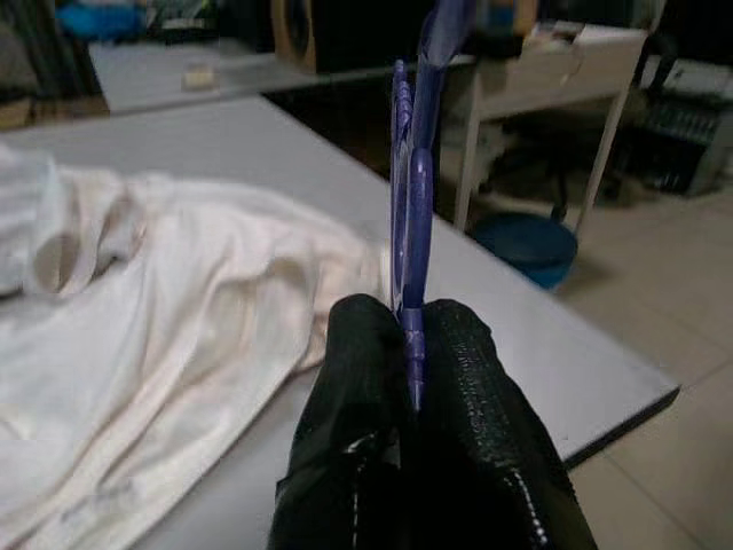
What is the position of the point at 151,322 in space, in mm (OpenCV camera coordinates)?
(-107, 25, 233)

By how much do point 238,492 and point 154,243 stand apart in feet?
0.492

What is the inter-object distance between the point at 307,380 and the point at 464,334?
17.8 centimetres

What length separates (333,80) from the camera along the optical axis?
0.834 meters

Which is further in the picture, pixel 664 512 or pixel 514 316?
pixel 664 512

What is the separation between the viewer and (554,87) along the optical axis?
1037 millimetres

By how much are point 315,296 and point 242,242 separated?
2.44 inches

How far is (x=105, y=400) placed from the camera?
0.218 m

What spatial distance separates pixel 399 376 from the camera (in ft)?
0.235

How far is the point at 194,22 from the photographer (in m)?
1.162

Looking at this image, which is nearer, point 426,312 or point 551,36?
point 426,312

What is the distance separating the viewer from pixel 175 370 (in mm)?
227

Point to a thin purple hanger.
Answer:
(408,218)

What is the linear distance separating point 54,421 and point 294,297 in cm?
12.4

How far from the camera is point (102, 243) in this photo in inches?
10.69

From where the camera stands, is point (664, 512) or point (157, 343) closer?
point (157, 343)

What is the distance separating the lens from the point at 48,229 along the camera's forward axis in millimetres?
266

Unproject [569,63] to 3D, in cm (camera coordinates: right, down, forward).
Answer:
(44.8, -45.9, 101.9)
